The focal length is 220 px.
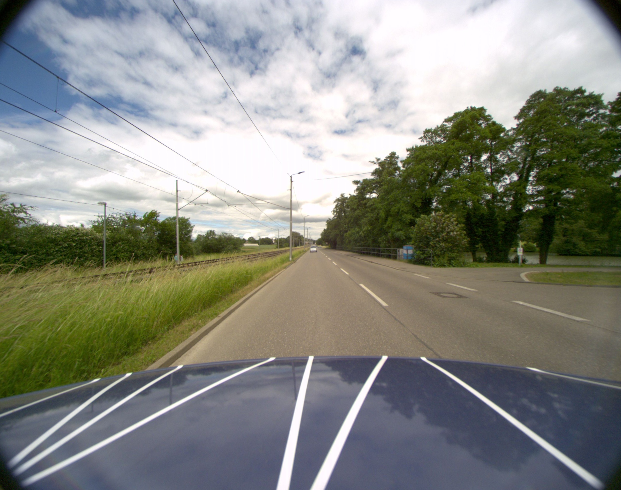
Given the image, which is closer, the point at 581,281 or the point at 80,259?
the point at 581,281

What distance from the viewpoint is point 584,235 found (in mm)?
65235

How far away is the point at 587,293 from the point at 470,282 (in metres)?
3.44

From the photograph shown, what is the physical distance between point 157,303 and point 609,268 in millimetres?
26161

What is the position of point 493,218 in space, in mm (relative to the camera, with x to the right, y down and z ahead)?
(20658, -3308, 24804)

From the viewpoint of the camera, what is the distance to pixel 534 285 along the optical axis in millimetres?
9231

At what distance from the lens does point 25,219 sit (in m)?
15.2

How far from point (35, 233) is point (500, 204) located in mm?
48334

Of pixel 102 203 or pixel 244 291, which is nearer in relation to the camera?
pixel 244 291

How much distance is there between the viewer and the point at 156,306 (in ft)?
13.4

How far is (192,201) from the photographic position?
72.2 ft

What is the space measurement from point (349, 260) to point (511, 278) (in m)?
13.6

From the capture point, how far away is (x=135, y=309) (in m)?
3.68

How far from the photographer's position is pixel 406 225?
21759mm

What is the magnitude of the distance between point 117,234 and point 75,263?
17.1ft

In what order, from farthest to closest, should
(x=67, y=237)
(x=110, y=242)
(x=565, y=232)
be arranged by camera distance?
(x=565, y=232) → (x=110, y=242) → (x=67, y=237)

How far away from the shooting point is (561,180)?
22661 millimetres

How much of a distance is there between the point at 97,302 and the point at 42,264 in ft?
68.8

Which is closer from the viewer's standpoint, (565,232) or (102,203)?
(102,203)

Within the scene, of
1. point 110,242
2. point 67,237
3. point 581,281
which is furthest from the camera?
point 110,242

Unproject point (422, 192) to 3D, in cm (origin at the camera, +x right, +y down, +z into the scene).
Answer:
(1117, -551, 2204)

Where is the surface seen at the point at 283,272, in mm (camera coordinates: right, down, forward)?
(-1755, 1590, 13649)

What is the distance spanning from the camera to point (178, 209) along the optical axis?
2215 centimetres
